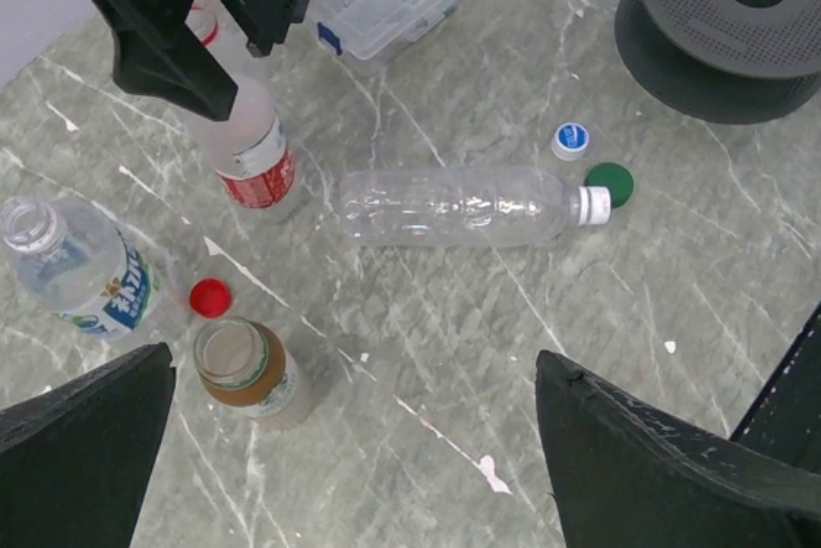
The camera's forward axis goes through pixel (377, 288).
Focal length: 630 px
Question: Give three numbers, x, y, z, in cm: the position of the slim bottle relative to the camera, with axes x right, y down, z forward.
Answer: (5.8, -6.7, 52.7)

